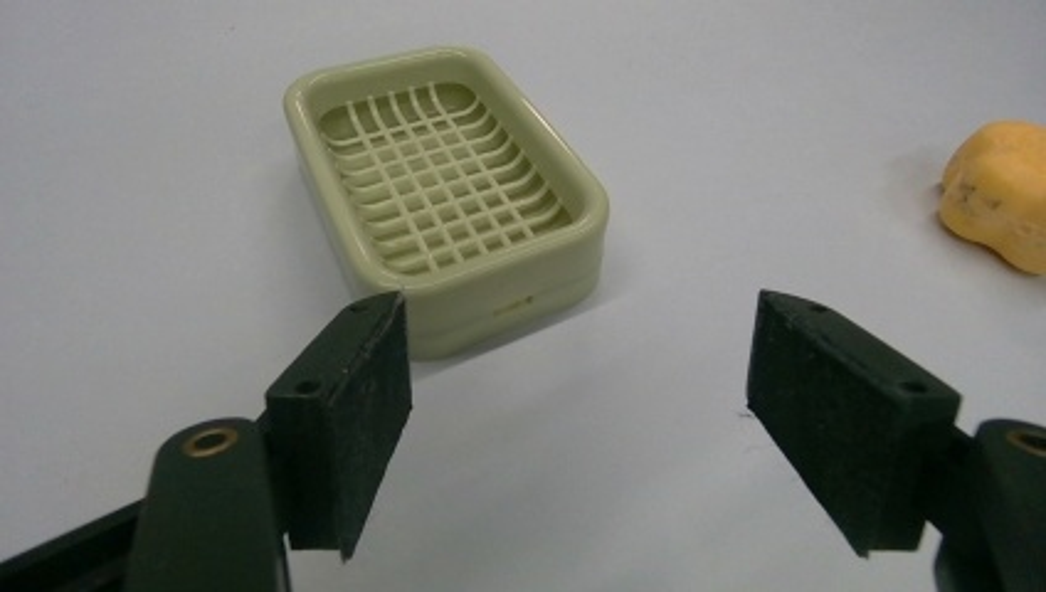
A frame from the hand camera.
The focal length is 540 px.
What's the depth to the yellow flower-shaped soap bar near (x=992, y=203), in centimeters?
19.9 centimeters
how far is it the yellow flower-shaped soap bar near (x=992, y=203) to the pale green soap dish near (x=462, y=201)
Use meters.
0.197 meters
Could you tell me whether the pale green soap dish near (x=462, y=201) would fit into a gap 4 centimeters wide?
no
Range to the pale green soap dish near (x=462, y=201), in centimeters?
19.0 centimeters
